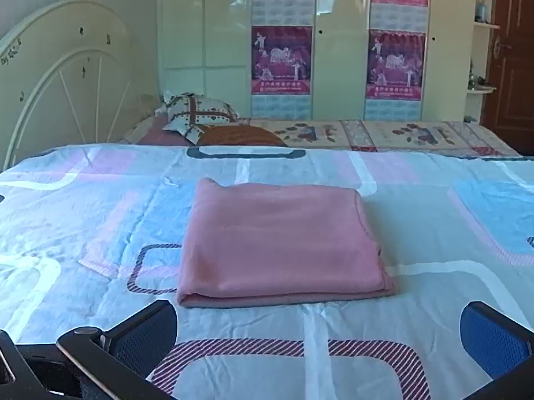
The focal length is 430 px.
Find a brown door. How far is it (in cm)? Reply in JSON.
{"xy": [528, 32], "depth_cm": 321.3}
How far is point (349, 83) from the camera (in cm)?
279.7
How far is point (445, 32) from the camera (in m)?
2.725
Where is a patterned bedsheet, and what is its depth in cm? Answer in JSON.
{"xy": [436, 217], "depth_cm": 67.4}
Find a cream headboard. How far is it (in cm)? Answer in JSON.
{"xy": [49, 85], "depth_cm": 118.5}
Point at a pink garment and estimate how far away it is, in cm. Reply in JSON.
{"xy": [282, 243], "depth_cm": 54.3}
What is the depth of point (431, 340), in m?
0.423
